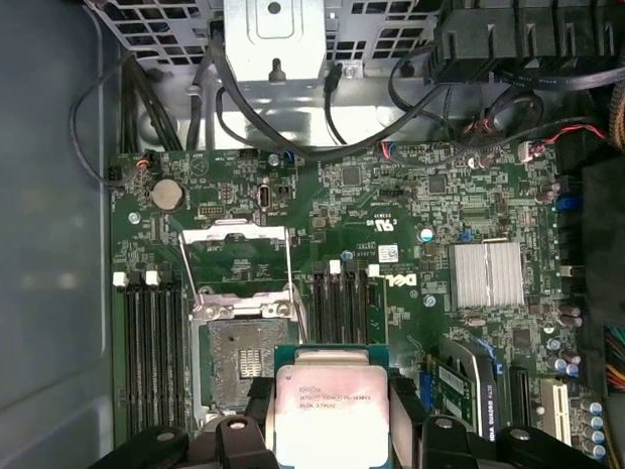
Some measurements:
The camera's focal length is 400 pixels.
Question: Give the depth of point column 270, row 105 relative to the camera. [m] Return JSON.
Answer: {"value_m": 0.287}

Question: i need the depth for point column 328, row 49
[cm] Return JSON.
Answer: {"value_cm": 26.8}

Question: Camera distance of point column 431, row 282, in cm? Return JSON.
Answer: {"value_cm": 26.8}

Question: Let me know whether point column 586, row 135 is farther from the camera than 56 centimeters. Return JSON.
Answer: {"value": false}

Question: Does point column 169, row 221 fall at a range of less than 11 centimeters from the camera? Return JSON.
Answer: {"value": false}

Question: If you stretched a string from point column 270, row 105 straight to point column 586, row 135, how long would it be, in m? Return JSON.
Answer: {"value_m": 0.206}

